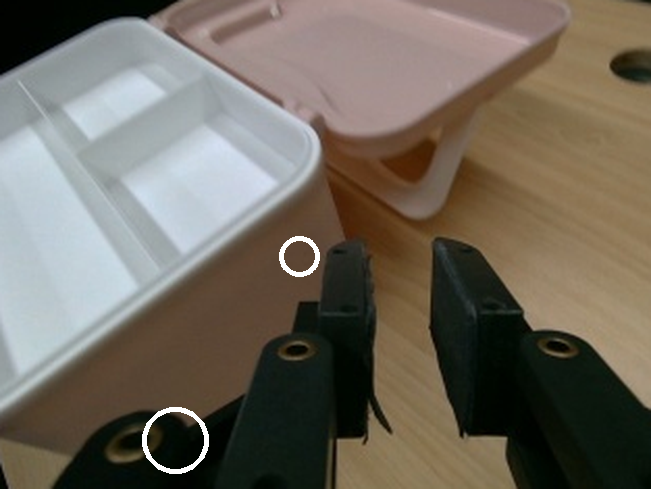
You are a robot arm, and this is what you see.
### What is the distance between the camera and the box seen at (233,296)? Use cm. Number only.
17.6

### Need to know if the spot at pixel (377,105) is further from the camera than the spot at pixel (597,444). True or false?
True

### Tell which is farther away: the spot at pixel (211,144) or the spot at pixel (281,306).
spot at pixel (211,144)

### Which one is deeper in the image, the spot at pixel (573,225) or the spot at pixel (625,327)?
spot at pixel (573,225)

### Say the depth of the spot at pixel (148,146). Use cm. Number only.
23.9

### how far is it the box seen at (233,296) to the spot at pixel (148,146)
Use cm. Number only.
10.9

